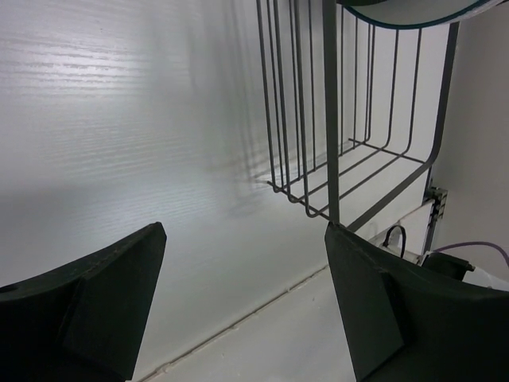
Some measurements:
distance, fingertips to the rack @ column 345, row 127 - 333 mm
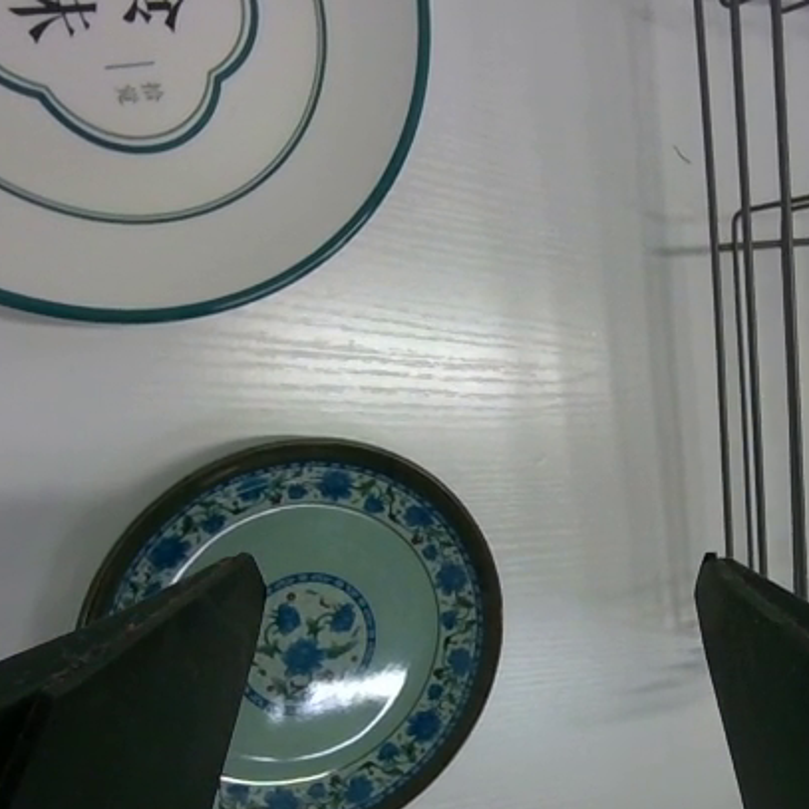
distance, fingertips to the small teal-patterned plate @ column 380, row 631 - 161 mm
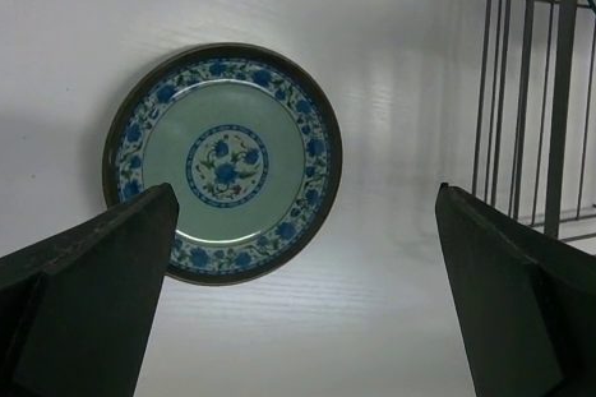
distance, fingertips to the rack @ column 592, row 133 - 423 mm
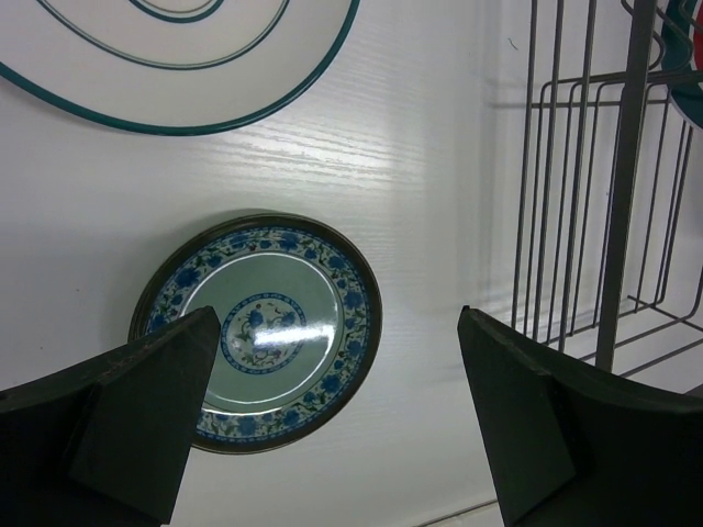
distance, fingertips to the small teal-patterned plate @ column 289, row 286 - 120 mm
